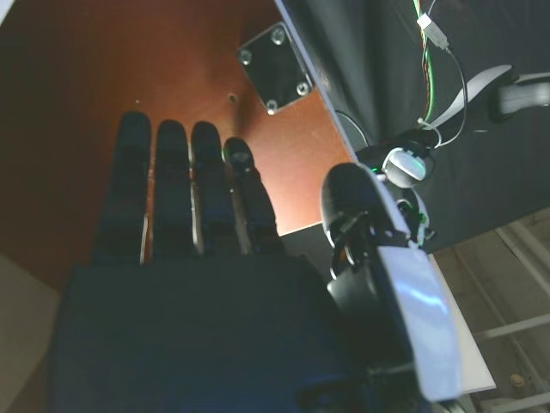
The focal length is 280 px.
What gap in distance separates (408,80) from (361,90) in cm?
13.6

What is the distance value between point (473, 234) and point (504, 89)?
738mm

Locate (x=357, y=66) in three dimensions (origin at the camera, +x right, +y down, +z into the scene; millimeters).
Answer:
(218, -416, 721)

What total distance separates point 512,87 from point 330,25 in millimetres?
434

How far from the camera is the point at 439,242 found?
3.461 ft

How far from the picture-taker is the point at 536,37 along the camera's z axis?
70.5cm

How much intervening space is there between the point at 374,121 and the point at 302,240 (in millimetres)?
465

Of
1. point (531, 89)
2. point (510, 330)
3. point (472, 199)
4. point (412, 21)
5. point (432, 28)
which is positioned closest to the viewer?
point (432, 28)

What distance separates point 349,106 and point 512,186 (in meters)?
0.676

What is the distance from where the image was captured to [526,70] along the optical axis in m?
0.747

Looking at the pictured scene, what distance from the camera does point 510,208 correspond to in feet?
3.201

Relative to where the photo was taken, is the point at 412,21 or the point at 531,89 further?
the point at 412,21

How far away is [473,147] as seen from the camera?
85.4 cm

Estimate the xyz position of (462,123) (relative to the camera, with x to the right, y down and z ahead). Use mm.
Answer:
(320, -169, 457)

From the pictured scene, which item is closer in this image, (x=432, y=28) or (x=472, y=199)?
(x=432, y=28)

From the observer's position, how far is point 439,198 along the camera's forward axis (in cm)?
95.1

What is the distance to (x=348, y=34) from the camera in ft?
2.232

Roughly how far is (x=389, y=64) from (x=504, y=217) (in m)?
0.738

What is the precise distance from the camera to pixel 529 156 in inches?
34.19

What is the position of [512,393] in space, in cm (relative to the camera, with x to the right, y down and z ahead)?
(131.5, 95.5, 142.6)

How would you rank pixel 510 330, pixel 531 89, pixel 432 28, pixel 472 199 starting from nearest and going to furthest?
pixel 432 28 → pixel 531 89 → pixel 472 199 → pixel 510 330

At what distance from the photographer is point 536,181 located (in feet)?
3.007
